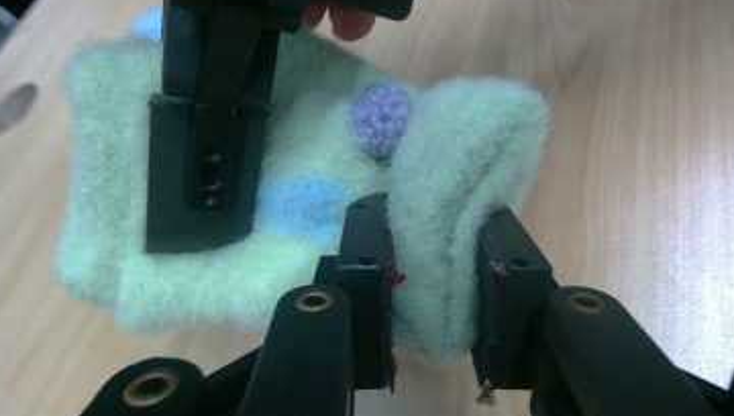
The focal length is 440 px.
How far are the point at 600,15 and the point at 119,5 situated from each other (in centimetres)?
35.5

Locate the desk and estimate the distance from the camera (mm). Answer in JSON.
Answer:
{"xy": [665, 127], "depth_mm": 154}

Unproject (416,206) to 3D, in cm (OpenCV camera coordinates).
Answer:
(1.0, 0.0, 8.9)

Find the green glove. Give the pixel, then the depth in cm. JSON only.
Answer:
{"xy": [288, 188], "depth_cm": 10.3}

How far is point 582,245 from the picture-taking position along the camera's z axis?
145 mm

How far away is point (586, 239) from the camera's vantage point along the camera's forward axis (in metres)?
0.146

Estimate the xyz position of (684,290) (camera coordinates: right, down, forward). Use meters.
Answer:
(0.096, 0.025, 0.128)

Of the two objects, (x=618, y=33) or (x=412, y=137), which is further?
(x=618, y=33)

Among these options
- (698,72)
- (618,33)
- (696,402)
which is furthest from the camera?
(618,33)

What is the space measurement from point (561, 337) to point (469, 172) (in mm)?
37

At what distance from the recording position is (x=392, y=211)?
0.094m

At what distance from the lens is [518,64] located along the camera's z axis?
19.1 cm

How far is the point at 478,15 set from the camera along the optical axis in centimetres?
21.4

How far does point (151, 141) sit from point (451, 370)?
11.0cm

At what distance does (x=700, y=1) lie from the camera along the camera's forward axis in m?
0.173

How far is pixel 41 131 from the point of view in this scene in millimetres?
313

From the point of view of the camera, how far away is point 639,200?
14.6 cm
